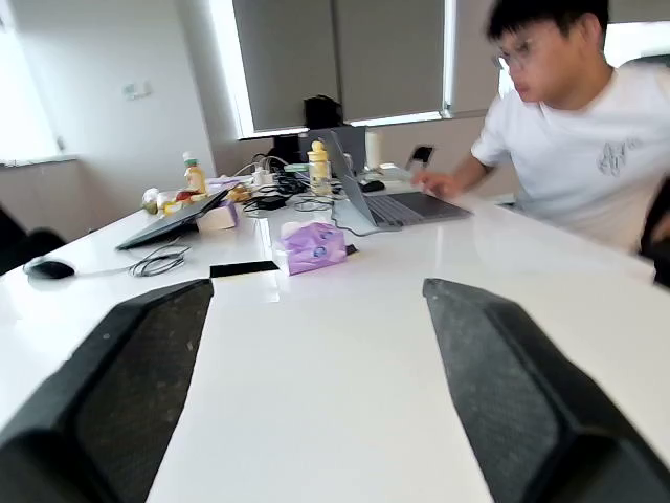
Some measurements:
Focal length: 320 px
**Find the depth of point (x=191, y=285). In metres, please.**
0.09 metres

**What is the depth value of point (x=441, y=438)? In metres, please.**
0.25 metres

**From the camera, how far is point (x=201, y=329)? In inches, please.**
4 inches

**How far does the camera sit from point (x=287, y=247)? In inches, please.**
22 inches

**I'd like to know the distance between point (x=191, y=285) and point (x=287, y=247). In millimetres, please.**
459 millimetres

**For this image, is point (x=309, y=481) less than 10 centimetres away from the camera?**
No

